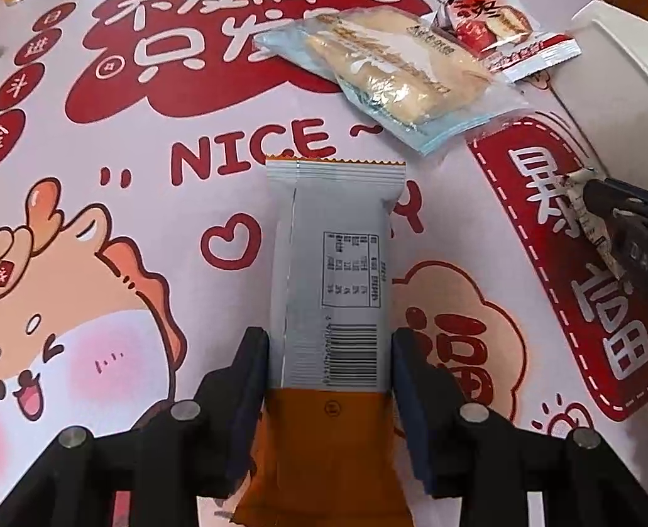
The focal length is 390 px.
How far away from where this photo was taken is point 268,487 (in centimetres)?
9.2

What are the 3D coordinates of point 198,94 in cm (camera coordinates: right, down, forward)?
(-8.2, -10.9, 22.5)

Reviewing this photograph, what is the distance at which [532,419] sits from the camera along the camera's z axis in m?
0.152

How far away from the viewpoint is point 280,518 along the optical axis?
0.088 m

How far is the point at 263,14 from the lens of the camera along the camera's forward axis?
0.901 ft

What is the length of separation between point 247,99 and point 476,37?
0.173m

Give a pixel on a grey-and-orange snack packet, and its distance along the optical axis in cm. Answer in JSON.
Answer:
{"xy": [327, 269], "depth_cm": 11.8}

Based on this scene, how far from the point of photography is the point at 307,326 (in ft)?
0.363

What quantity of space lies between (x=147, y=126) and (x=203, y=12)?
0.149 meters

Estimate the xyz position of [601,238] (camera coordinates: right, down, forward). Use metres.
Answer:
(0.163, -0.012, 0.185)

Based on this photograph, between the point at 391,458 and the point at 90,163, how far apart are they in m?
0.218

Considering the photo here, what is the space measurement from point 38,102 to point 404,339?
303 mm

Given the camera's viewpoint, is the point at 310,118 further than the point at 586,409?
Yes

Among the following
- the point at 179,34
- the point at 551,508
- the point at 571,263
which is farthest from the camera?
the point at 179,34

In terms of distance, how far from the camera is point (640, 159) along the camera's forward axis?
0.187 metres

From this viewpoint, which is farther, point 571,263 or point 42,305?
point 571,263

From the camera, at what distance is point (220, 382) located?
0.090 metres

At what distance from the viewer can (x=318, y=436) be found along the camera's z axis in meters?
0.099
